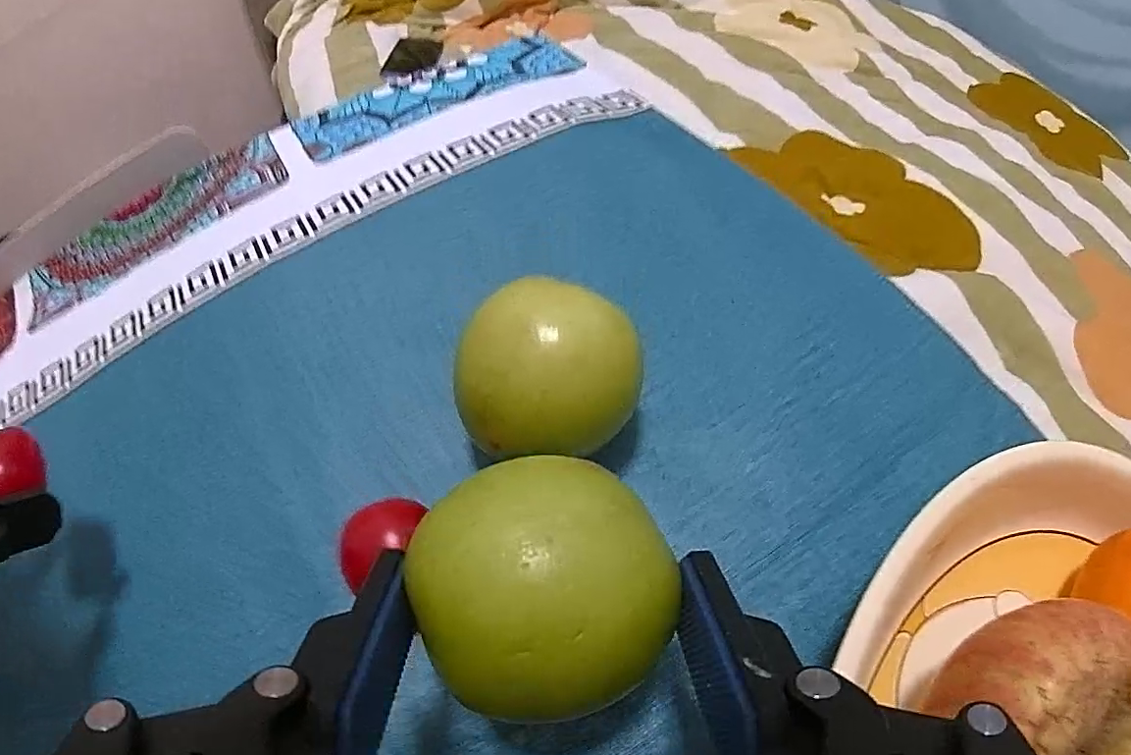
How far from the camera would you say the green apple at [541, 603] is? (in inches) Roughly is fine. 4 in
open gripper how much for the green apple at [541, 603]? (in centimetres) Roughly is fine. 5 cm
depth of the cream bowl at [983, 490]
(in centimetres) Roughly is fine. 13 cm
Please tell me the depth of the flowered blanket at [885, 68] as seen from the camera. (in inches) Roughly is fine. 27 in
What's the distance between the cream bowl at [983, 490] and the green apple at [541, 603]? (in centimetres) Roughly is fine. 13 cm
